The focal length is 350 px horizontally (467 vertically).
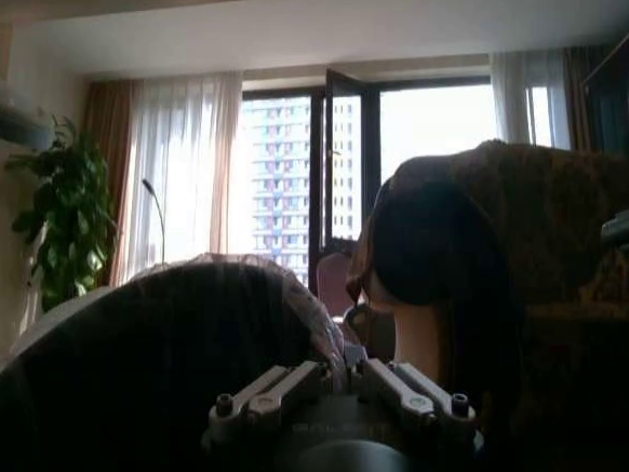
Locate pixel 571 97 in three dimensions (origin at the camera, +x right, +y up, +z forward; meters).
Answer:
(2.376, 0.960, 3.262)

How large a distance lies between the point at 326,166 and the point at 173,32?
1650 mm

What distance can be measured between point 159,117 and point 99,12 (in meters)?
1.04

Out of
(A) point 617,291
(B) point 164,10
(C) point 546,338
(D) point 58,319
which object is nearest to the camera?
(D) point 58,319

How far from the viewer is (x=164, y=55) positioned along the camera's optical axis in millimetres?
3409

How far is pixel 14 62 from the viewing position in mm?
2979

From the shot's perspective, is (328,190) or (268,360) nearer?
(268,360)

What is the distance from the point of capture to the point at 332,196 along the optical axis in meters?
3.51

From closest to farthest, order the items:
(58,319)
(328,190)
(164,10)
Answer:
(58,319) → (164,10) → (328,190)

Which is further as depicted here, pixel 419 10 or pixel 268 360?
pixel 419 10

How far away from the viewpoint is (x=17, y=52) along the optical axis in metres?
3.01

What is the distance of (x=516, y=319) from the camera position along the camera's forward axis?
73.4 cm

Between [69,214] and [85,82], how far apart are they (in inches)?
58.71

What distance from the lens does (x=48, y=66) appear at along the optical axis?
3.31 metres

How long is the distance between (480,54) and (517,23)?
446 mm

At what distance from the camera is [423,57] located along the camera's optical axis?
138.13 inches

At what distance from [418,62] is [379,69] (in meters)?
0.39

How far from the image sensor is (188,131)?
376.5 cm

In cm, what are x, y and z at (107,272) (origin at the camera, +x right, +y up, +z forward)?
(-208.7, -27.9, 348.8)

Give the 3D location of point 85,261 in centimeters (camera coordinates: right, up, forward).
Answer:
(-190.6, -16.3, 288.1)

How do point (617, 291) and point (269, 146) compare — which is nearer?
point (617, 291)

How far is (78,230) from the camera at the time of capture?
288.7cm
